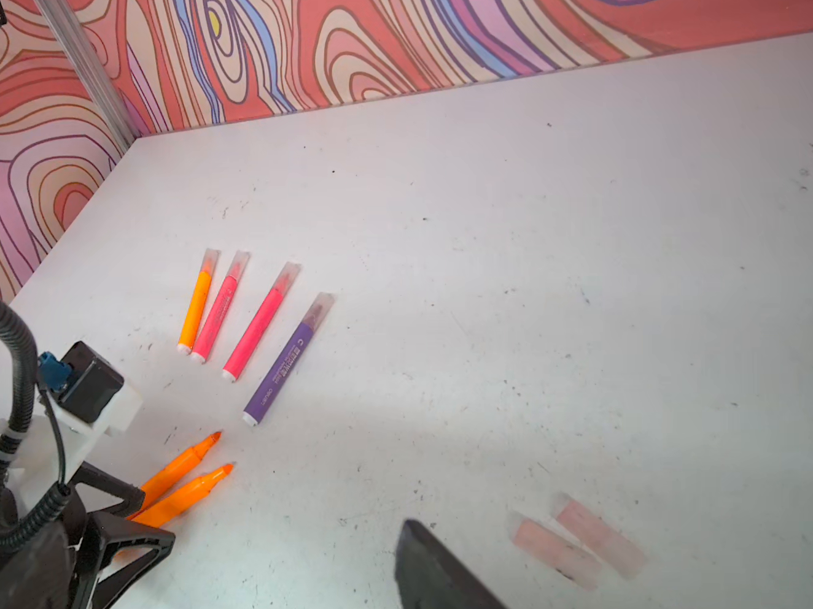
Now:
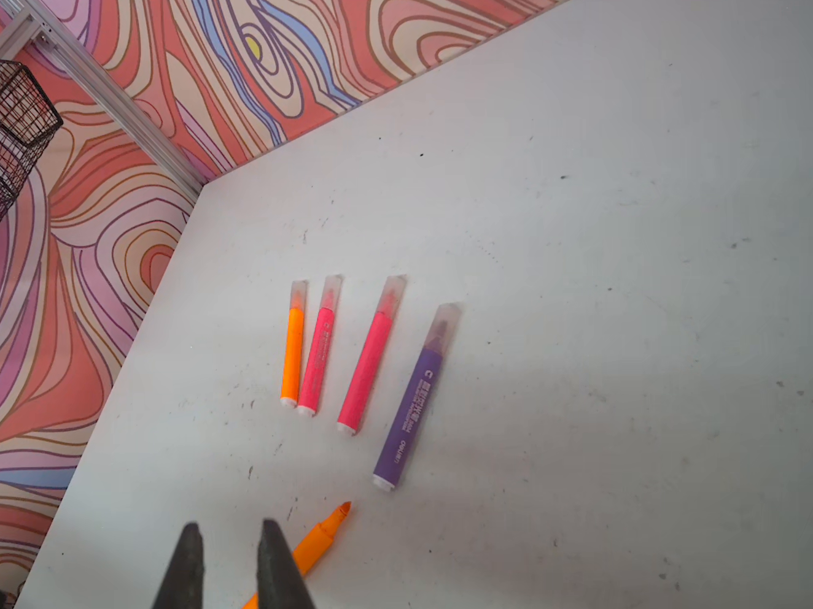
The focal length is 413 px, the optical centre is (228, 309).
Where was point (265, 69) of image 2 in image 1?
[220, 48]
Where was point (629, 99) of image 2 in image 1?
[477, 176]
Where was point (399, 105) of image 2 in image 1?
[325, 124]
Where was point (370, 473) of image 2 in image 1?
[241, 410]
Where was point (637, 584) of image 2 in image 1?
[400, 495]
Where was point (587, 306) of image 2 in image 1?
[417, 314]
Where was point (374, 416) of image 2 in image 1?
[252, 368]
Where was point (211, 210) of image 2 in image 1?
[140, 165]
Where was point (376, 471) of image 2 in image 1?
[246, 409]
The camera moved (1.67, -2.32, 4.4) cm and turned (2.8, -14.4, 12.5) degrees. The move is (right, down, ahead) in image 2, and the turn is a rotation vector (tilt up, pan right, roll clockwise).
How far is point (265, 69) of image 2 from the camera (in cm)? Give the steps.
Match in image 1: (220, 48)
Lens distortion: small, but non-square pixels can throw off triangulation
Depth by eye ≈ 62.0 cm
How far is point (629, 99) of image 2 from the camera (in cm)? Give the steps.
Match in image 1: (477, 176)
Lens distortion: small, but non-square pixels can throw off triangulation
Depth by eye ≈ 31.5 cm
